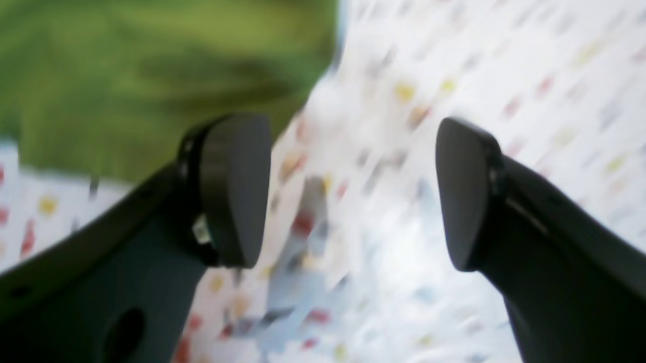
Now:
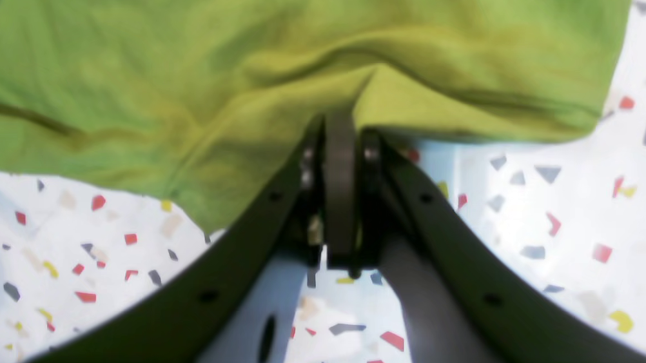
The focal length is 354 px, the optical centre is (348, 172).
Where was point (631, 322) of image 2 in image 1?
hidden
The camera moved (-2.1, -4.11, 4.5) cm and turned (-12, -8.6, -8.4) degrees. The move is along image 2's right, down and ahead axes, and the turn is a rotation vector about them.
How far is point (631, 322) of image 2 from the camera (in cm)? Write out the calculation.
Match in image 1: hidden, so can't triangulate
Estimated depth ≈ 15.7 cm
